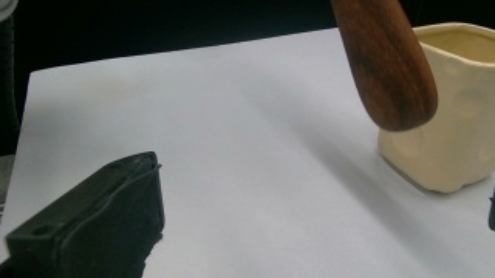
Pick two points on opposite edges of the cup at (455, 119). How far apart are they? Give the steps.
Actual span ≈ 13.3 cm
Edges: (431, 188), (487, 28)
Span in pixels = √((487 - 431)² + (188 - 28)²) = 170 px
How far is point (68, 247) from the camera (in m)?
0.055
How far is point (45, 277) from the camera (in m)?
0.054
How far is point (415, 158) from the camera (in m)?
0.257
